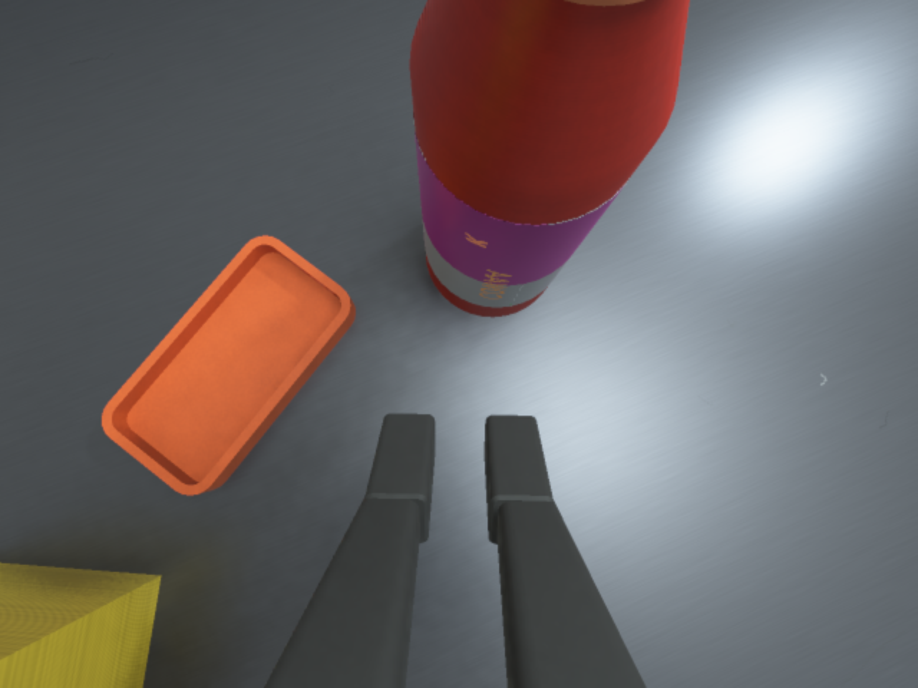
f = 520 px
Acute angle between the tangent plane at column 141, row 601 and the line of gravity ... 0 deg
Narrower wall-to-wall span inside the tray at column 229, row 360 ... 4 cm
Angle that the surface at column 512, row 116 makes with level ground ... 70 deg
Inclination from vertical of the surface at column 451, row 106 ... 19 deg
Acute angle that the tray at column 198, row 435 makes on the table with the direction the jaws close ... 54 deg
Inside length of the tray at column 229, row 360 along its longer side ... 7 cm
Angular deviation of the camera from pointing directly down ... 9 deg
